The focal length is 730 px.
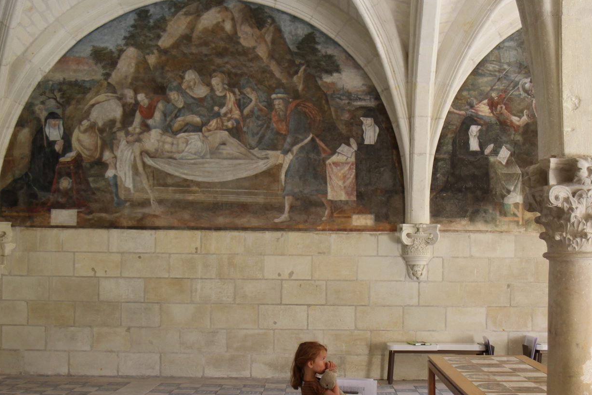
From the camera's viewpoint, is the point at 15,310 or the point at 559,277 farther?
the point at 15,310

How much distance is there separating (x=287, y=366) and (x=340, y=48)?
4.75 metres

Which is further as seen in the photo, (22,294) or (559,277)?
(22,294)

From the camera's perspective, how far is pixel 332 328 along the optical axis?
34.8ft

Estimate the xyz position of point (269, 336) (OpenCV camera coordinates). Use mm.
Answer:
(-379, 2023, 10593)

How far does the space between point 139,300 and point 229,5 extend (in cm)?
457

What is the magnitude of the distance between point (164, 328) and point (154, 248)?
1.17m

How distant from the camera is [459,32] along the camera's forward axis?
10510 millimetres

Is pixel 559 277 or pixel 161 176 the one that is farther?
pixel 161 176

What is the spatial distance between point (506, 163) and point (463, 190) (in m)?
0.75

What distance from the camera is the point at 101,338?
1070cm

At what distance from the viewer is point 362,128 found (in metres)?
10.9

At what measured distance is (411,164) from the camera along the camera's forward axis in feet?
34.8

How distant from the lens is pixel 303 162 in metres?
10.8

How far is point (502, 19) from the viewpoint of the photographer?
1084cm

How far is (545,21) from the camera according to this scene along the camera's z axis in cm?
414

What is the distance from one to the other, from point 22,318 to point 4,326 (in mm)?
298

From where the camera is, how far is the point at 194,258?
10.8m

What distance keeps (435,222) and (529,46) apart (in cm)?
664

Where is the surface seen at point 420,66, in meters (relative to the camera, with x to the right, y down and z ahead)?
(1.76, -1.84, 10.35)

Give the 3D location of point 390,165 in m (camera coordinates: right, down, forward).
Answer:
(1.41, -0.46, 10.85)
